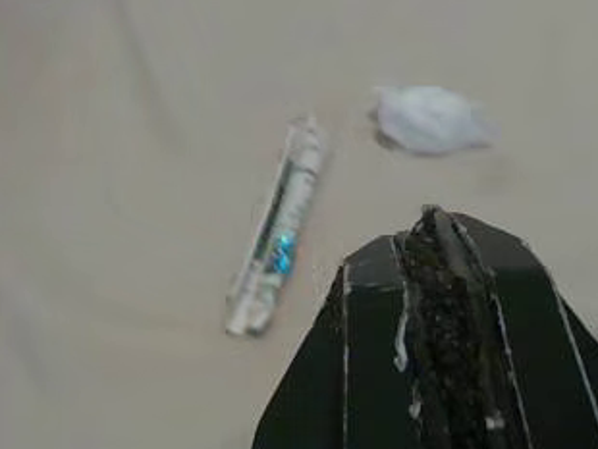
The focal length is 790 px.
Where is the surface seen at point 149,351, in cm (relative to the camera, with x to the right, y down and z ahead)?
(-5.2, 4.5, 28.4)

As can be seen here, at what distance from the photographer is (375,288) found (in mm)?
81

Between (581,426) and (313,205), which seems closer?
(581,426)

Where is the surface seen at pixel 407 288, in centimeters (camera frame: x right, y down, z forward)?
(1.2, 0.7, 8.0)

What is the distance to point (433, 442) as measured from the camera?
0.065 m

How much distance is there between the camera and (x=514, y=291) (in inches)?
3.01

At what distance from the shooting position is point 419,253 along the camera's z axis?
0.087 metres

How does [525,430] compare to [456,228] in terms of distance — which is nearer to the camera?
[525,430]

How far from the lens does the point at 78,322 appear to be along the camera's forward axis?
0.295 metres

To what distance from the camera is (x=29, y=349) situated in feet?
0.962

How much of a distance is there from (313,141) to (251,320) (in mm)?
82

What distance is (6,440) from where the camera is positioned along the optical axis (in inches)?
10.89

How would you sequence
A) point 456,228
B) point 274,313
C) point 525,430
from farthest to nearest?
point 274,313, point 456,228, point 525,430

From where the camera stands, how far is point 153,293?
29.6 centimetres
